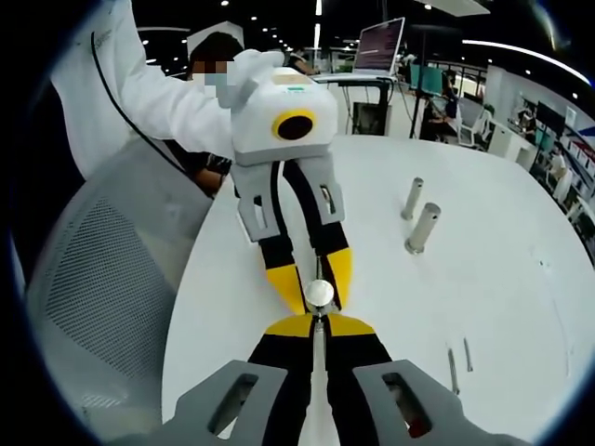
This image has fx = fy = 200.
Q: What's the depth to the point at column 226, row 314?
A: Approximately 17.2 centimeters
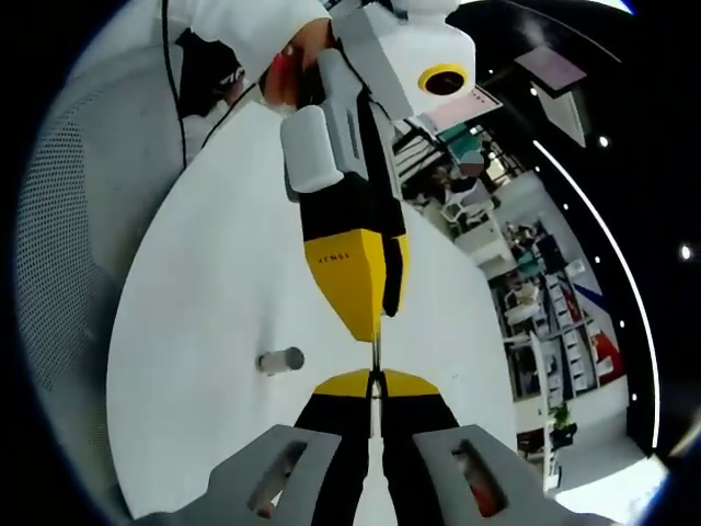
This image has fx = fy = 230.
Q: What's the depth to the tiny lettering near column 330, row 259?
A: Approximately 9.2 centimeters
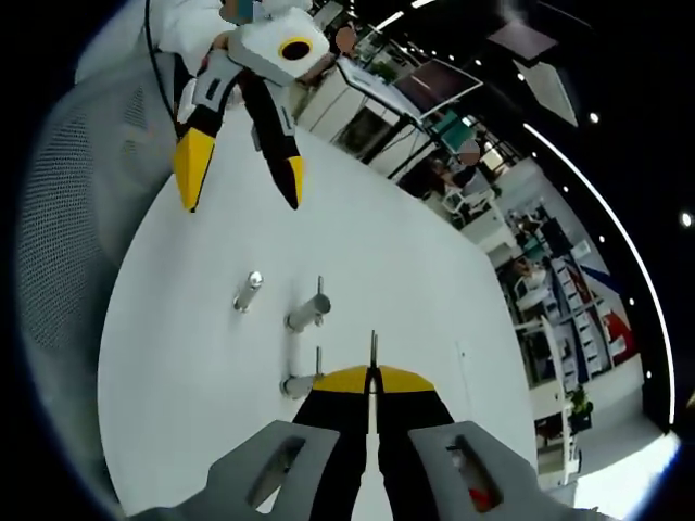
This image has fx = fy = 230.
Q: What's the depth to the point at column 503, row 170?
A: Approximately 443.2 centimeters
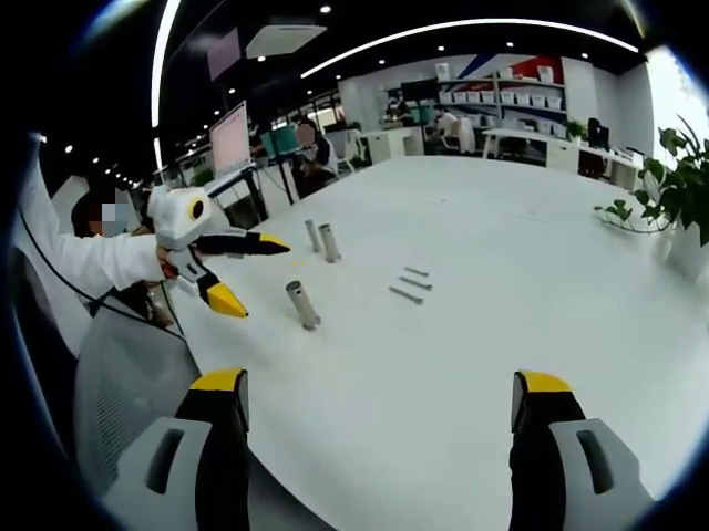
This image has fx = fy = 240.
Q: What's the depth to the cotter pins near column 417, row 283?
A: Approximately 31.4 centimeters
